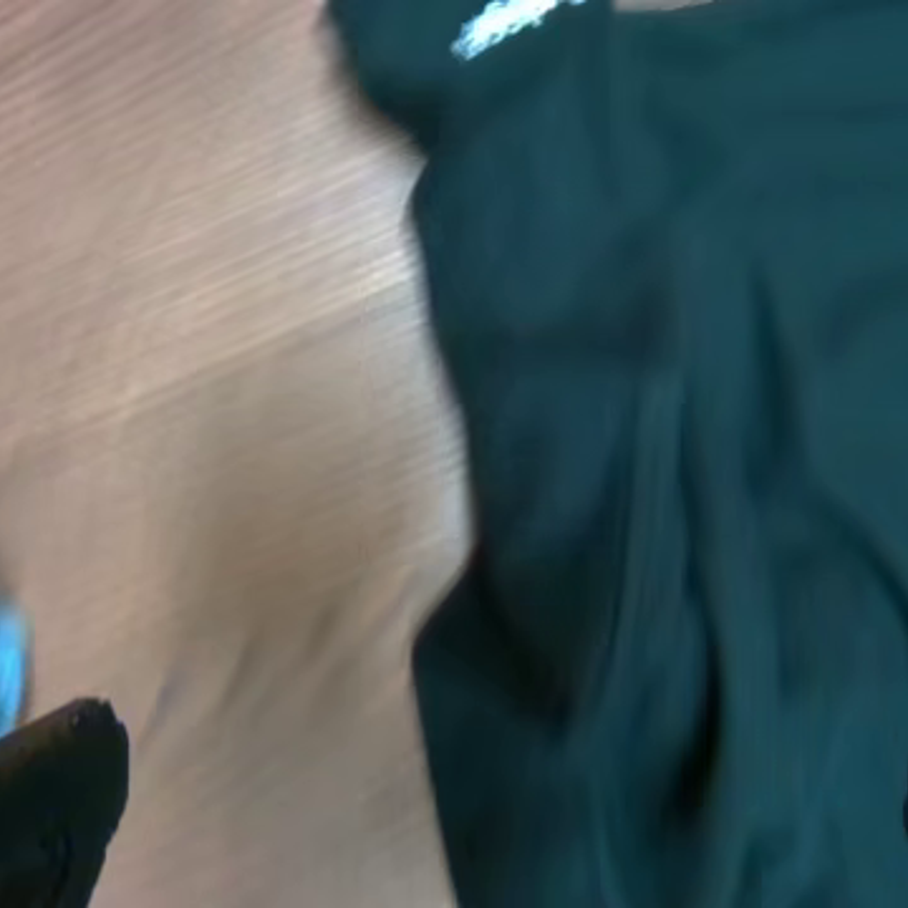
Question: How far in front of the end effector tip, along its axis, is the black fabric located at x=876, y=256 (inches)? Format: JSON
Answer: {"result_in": 8.8}

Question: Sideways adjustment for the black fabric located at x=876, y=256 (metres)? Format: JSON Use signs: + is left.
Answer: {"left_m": -0.127}

